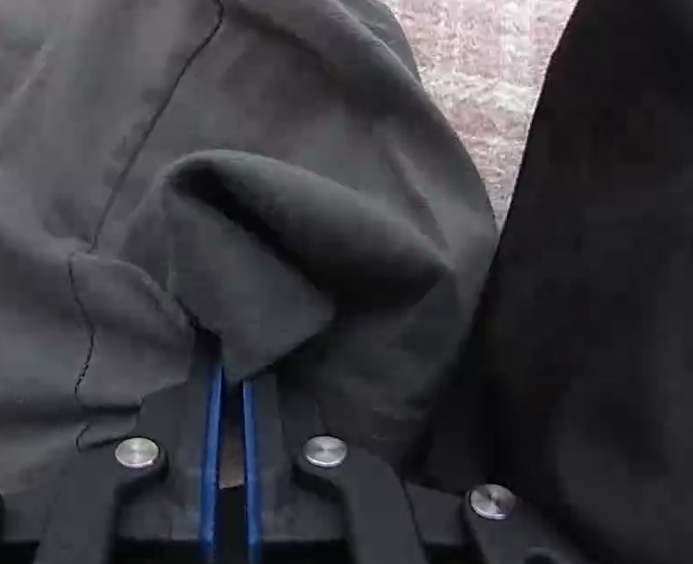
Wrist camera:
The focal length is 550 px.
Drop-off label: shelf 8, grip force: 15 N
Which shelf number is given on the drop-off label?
Shelf 8

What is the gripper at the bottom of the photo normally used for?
It is used to grasp and hold objects so they can be moved.

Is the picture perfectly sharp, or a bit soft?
A bit soft

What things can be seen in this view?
A gripper with blue-lined jaws, grey fabric with seams, a darker black area on the right, and a patch of pale pinkish patterned surface.

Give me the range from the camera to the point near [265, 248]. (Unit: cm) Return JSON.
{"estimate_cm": 12.9}

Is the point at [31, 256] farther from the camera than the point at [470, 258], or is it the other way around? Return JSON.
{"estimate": "point at [31, 256]"}

